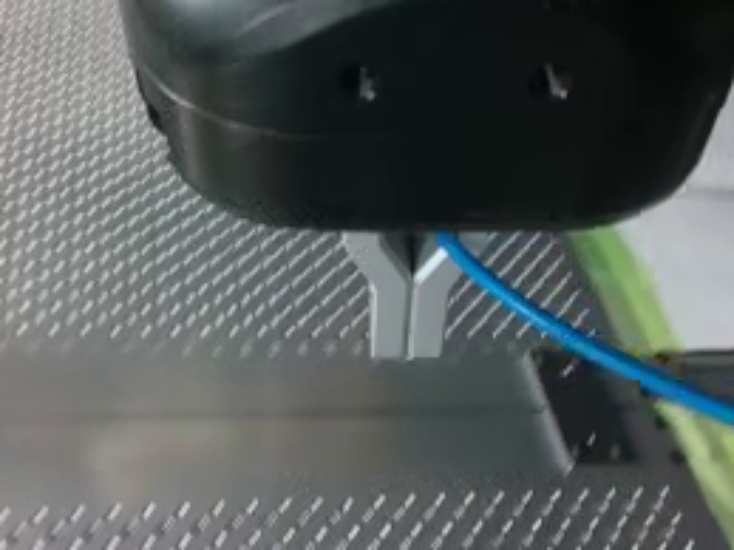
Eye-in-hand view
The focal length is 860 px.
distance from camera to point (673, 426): 62.5cm
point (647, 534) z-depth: 55.8cm
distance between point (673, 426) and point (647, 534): 9.7cm
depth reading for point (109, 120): 73.8cm
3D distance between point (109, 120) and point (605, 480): 49.3cm
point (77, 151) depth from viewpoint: 70.2cm
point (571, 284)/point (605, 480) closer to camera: Point (605, 480)
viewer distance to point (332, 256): 67.6cm
